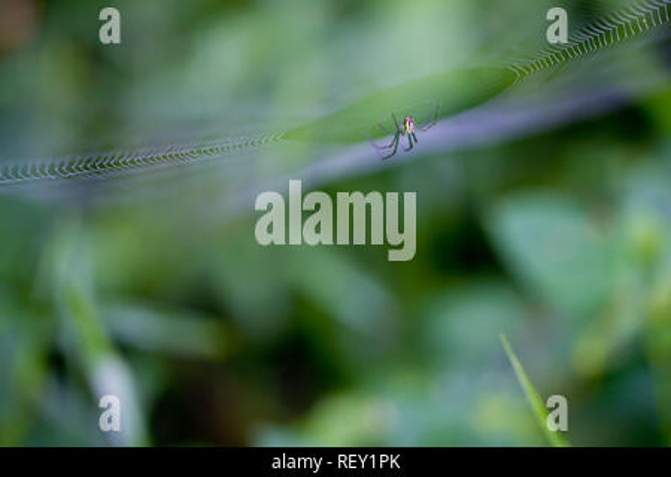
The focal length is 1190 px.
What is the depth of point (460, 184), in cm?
36.6
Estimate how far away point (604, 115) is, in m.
0.37
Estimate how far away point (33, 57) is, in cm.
38.6
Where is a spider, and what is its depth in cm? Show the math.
Position in the image: (404, 131)
Opposite edges: (376, 148), (437, 115)
Size in the image = sqrt((437 - 376)^2 + (148 - 115)^2) = 69 px
Real size ≈ 1.8 cm
Depth = focal length * real size / size in the image = 1190 * 1.8 / 69 = 31.0 cm
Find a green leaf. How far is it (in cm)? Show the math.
Position in the image: (533, 397)
Opposite edges: (501, 334), (558, 446)
Size in the image = sqrt((558 - 501)^2 + (446 - 334)^2) = 126 px
Real size ≈ 2.7 cm
Depth = focal length * real size / size in the image = 1190 * 2.7 / 126 = 25.5 cm
